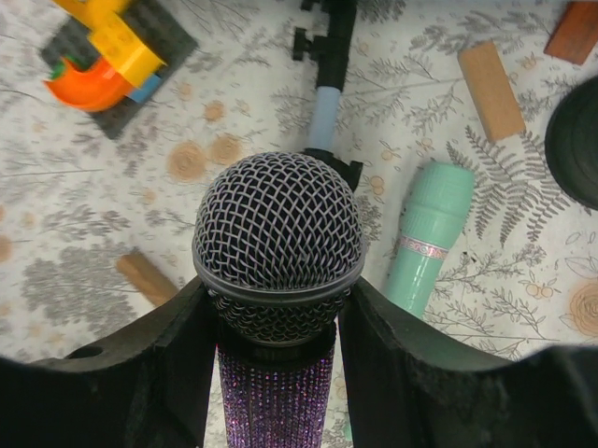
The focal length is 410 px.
### Give the 3D distance separating the surface at (121, 250) and the surface at (564, 52).
Somewhere around 42.3 cm.

### Tell me how far into the scene the surface at (579, 254) sits, measured from the camera.
Close to 32.0 cm.

### Quick one: depth of the surface at (121, 250)?
About 39.5 cm.

### quick q: the surface at (507, 217) under 62 cm from the cam? (Y/N)
Y

### What's the z-distance of the surface at (281, 66) from the camera?
Around 36.8 cm.

